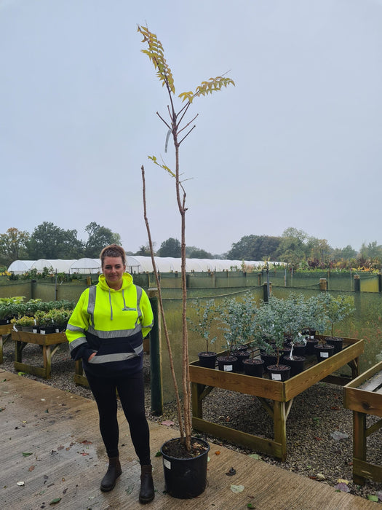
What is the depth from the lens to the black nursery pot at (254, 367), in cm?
316.6
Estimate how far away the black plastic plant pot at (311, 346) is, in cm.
408.6
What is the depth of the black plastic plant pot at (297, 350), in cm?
384.4
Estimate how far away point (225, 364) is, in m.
3.270
